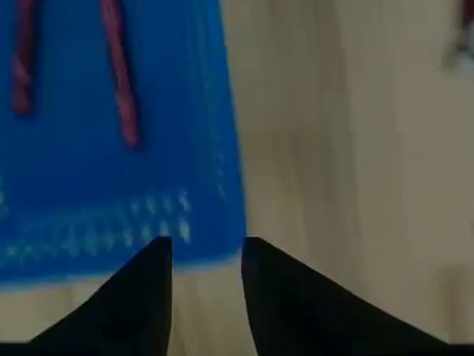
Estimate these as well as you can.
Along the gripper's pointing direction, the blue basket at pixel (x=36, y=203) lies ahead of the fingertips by 8.3 centimetres.
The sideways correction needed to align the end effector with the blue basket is 7.4 centimetres left.
